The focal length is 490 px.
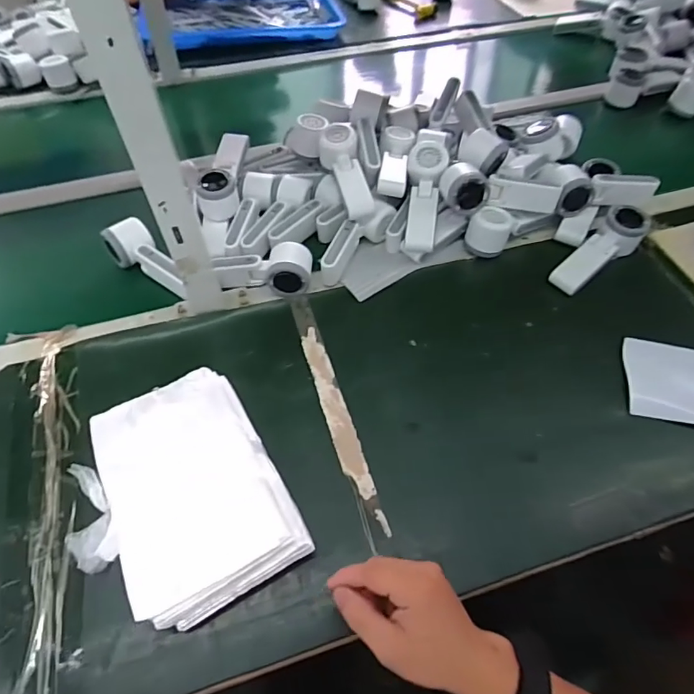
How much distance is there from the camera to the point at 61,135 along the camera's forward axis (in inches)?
66.89

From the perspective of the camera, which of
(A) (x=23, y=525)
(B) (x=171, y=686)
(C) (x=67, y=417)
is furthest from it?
(C) (x=67, y=417)

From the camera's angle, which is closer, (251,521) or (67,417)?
(251,521)

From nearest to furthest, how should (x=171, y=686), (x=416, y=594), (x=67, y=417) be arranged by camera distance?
(x=416, y=594) → (x=171, y=686) → (x=67, y=417)

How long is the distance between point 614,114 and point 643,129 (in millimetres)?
78

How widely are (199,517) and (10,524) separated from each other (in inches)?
8.17

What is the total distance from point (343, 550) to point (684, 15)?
1.270 metres

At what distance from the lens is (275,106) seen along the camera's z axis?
1323 millimetres

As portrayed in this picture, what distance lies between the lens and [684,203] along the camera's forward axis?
75.7 cm

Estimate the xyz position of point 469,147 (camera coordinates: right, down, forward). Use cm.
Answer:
(18.2, -29.5, 72.1)

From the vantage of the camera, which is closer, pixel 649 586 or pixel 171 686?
pixel 171 686

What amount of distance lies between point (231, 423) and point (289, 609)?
188 millimetres

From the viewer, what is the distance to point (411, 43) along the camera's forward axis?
46.08 inches

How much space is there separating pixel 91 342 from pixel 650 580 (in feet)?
4.398

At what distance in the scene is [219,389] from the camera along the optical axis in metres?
0.536

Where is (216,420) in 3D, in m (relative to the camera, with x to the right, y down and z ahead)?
(-0.138, 0.078, 0.517)

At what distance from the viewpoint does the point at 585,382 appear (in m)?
0.590

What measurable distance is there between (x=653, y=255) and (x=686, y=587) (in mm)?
848

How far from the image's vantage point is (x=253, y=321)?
0.623 meters

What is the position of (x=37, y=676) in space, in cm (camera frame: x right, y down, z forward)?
(-26.5, 28.2, 41.6)

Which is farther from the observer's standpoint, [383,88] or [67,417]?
[383,88]

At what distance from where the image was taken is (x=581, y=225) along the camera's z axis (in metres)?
0.704

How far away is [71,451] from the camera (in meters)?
0.530
